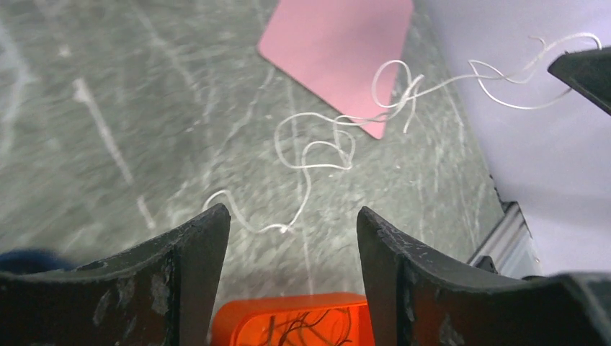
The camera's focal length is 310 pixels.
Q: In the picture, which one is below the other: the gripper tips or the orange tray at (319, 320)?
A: the orange tray at (319, 320)
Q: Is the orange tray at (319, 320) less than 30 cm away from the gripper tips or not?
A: yep
